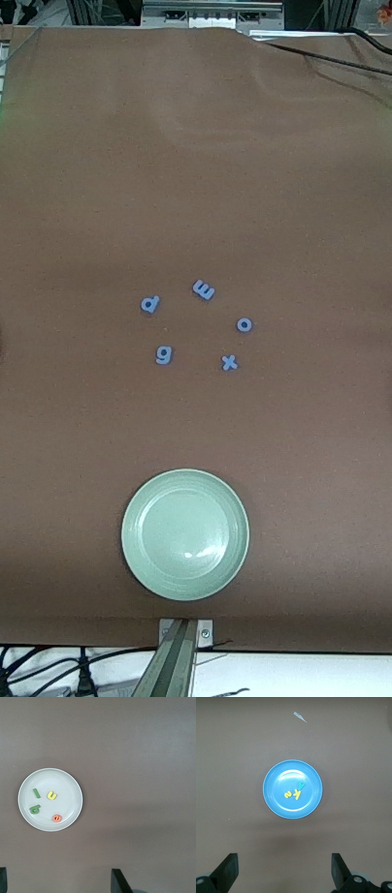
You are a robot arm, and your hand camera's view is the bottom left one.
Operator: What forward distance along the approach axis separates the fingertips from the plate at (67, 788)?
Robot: 41 centimetres
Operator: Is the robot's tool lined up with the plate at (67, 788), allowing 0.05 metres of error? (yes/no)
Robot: no
